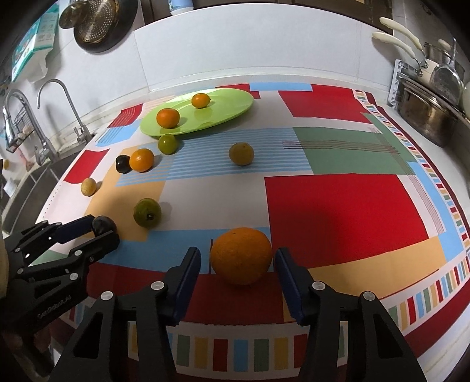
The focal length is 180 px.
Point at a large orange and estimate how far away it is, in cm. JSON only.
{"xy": [241, 259], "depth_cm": 9.9}
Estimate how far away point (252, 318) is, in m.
0.103
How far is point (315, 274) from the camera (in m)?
0.117
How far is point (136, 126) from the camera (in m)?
0.332
